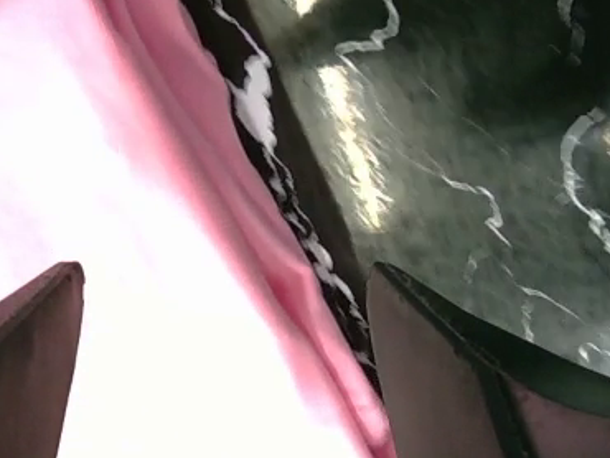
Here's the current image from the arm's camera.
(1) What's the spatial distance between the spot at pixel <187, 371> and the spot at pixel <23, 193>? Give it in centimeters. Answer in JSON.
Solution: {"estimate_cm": 7.9}
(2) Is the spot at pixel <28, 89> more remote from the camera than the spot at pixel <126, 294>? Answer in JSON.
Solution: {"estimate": false}
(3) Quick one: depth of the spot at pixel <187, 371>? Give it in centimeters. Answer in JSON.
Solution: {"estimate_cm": 21.5}
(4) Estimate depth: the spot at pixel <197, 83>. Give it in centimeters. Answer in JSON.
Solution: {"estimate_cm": 17.0}
